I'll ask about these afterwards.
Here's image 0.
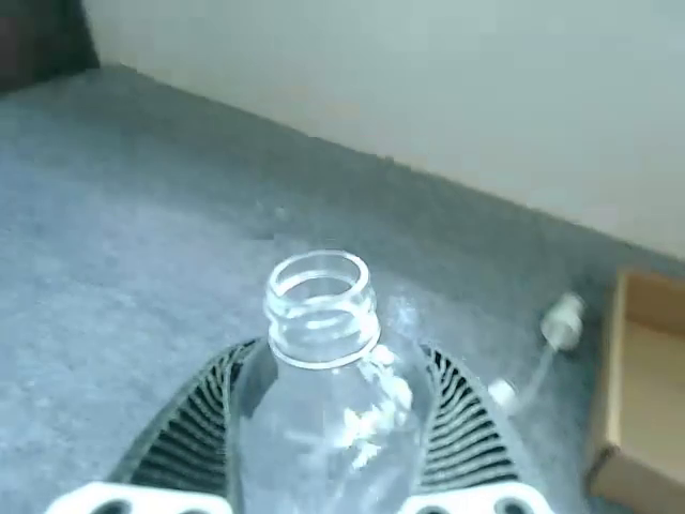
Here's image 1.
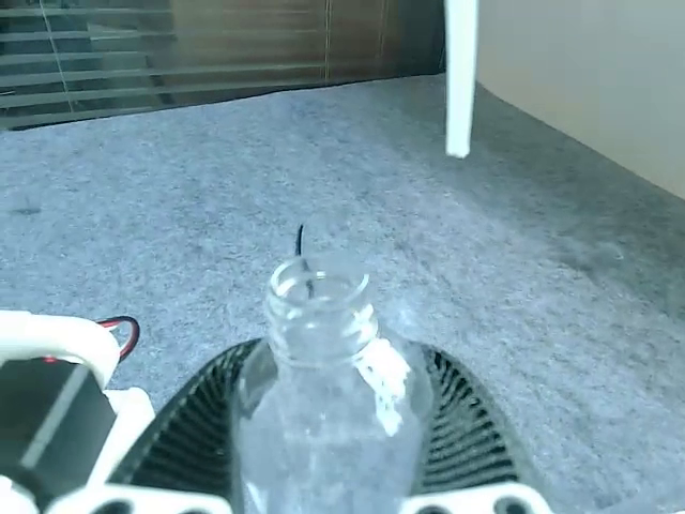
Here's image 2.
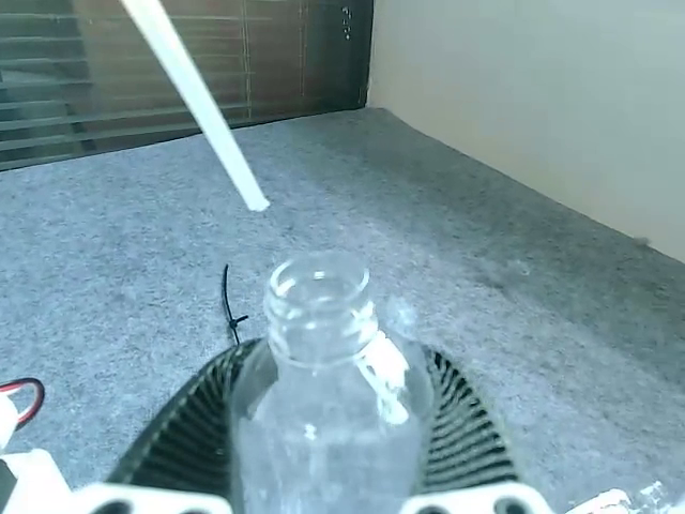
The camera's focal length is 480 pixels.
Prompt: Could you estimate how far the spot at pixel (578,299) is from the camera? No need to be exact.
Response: Approximately 394 millimetres

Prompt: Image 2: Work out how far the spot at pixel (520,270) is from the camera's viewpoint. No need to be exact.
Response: Approximately 425 millimetres

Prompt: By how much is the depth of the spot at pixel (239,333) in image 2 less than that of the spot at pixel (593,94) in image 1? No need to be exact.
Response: 199 millimetres

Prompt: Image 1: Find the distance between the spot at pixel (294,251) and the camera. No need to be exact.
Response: Approximately 379 millimetres

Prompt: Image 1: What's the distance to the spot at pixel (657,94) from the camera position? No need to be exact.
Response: Approximately 479 millimetres

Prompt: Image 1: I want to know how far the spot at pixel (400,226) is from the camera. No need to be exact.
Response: Approximately 410 millimetres

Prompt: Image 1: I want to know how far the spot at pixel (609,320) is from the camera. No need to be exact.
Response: Approximately 331 millimetres

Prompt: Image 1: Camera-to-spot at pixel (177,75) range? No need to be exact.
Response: Approximately 633 millimetres

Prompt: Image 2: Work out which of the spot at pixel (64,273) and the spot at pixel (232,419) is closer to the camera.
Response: The spot at pixel (232,419)

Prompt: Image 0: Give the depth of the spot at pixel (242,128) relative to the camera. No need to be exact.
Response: Approximately 576 millimetres

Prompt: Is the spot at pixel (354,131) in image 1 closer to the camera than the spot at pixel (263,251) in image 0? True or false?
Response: False

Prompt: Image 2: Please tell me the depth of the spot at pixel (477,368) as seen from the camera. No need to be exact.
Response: Approximately 326 millimetres

